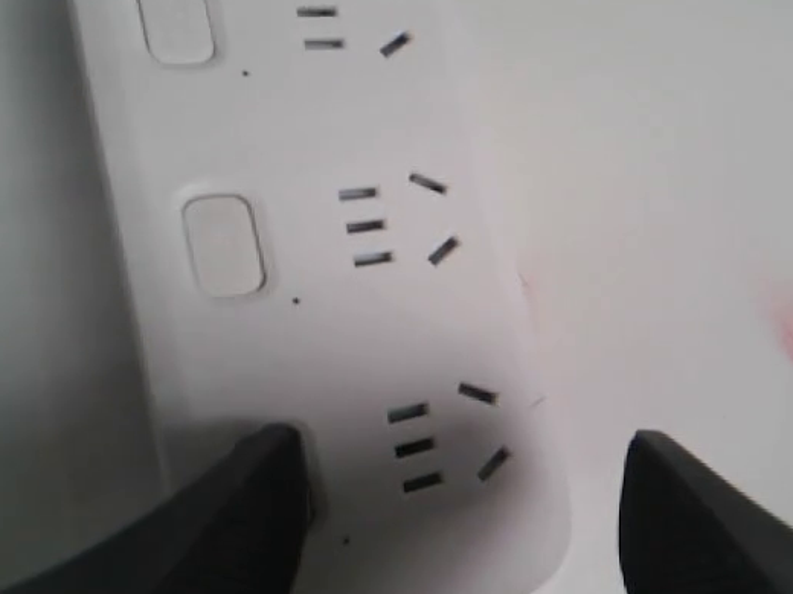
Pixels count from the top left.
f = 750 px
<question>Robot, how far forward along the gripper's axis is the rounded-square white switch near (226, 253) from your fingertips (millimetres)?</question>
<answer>11 mm more.</answer>
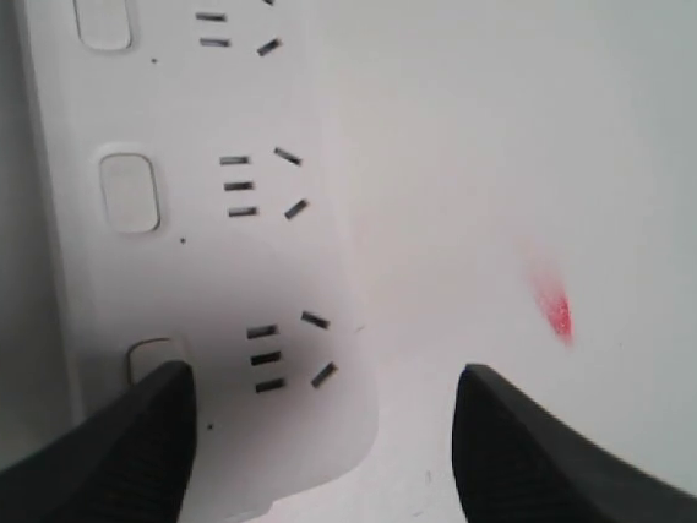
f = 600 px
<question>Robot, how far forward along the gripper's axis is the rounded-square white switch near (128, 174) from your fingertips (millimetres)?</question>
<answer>31 mm more.</answer>
